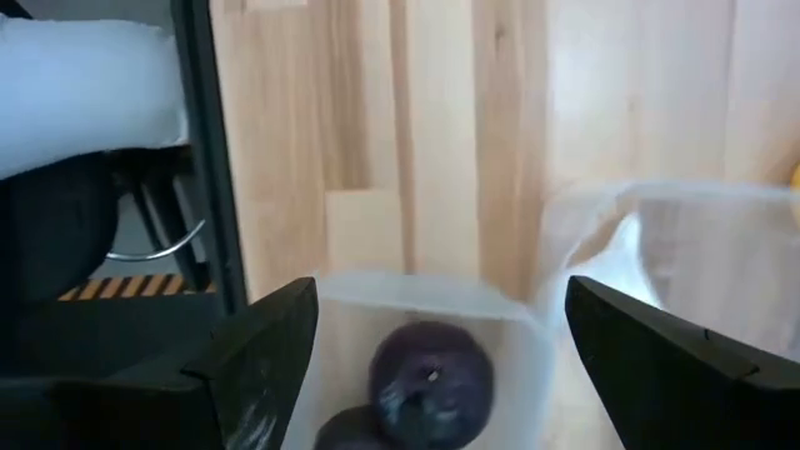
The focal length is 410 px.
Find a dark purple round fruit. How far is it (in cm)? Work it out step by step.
Location: (431, 373)
Edge pixels: (370, 385), (493, 385)
Apparent size = 493 - 370 = 123 px
Real size ~ 6.3 cm
Depth = focal length * real size / apparent size = 410 * 6.3 / 123 = 21.0 cm
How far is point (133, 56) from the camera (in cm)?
45.7
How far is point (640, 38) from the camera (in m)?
0.209
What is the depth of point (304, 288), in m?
0.097
